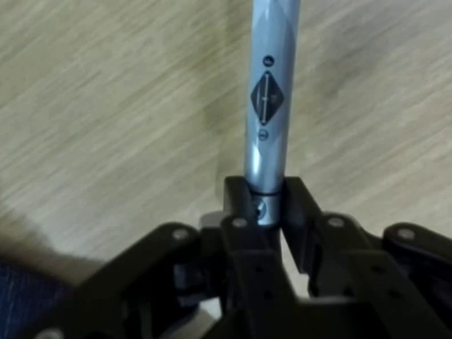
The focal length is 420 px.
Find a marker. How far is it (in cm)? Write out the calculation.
Pixel: (271, 39)
Edge pixels: (248, 87), (292, 91)
Span in the image = sqrt((292 - 248)^2 + (91 - 87)^2) = 44 px
Actual span: about 1.5 cm
Depth = focal length * actual span / span in the image = 420 * 1.5 / 44 = 14.3 cm
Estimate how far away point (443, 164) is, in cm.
21.7
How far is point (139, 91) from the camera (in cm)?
19.6
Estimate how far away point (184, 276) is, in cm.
11.8
